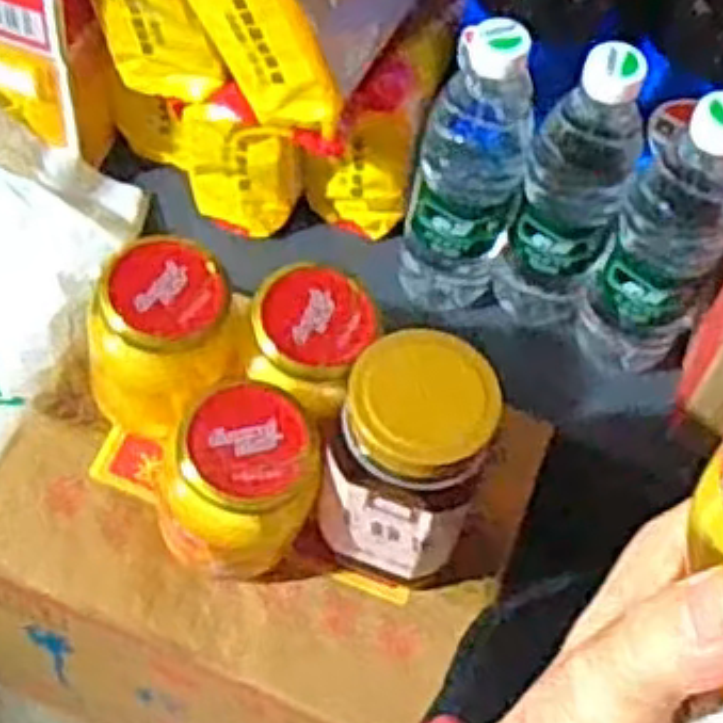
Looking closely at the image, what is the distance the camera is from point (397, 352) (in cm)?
61.0

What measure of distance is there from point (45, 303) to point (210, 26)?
223mm

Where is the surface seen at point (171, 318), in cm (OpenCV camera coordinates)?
(-10.3, -2.3, 67.2)

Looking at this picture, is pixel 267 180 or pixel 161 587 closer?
pixel 161 587

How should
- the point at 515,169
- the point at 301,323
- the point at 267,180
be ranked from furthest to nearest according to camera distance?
the point at 267,180 > the point at 515,169 > the point at 301,323

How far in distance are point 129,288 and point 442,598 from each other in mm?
251

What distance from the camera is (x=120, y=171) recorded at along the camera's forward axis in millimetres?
918

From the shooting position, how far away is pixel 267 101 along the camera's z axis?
0.750m

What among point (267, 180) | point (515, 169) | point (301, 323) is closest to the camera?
point (301, 323)

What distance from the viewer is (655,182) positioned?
2.387 ft

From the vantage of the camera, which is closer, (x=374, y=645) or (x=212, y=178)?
(x=374, y=645)

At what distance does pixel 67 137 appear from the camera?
0.841m

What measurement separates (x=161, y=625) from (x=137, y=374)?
0.463 feet

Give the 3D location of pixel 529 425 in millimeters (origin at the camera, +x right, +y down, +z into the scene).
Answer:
(108, 41, 811)

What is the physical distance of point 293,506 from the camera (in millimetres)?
652

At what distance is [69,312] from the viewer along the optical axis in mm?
799

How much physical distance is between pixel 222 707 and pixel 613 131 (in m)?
0.426

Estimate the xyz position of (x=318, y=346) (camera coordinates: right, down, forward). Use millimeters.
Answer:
(-23, -8, 675)

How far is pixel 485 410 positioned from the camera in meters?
0.613

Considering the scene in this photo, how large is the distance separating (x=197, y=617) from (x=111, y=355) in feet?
0.512

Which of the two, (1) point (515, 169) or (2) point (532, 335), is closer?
(1) point (515, 169)

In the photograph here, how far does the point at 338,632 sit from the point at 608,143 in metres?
0.321

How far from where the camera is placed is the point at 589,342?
84.4 centimetres
